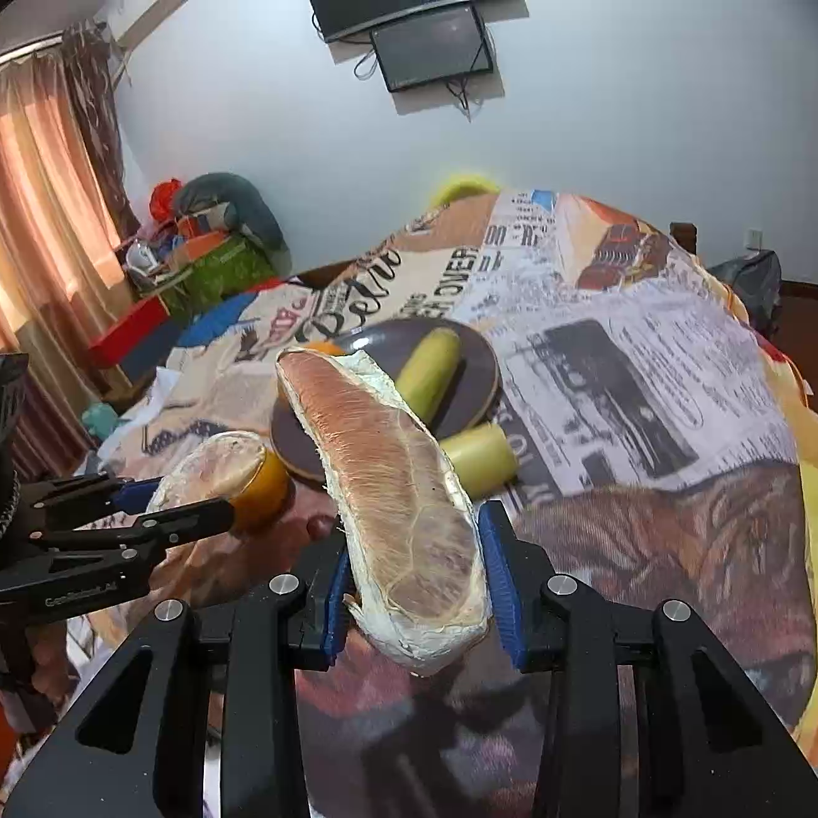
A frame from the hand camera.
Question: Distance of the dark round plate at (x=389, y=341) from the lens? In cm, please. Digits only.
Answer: 36.1

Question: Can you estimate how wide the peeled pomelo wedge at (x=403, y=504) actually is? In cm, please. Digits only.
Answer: 3.4

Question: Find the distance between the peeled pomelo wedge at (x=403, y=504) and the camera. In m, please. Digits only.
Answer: 0.101

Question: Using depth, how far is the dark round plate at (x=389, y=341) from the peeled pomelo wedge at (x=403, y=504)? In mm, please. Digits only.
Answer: 277

